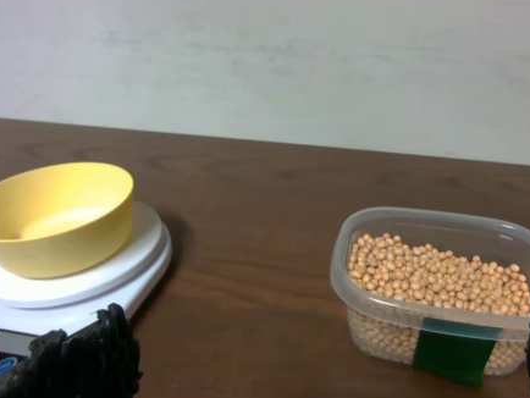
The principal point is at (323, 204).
Prompt: Estimate the green label's position minus the fingertip point, component-wise along the camera axes x right, y down, z forward, in centimeters.
Response: [8.4, 6.3, 16.3]

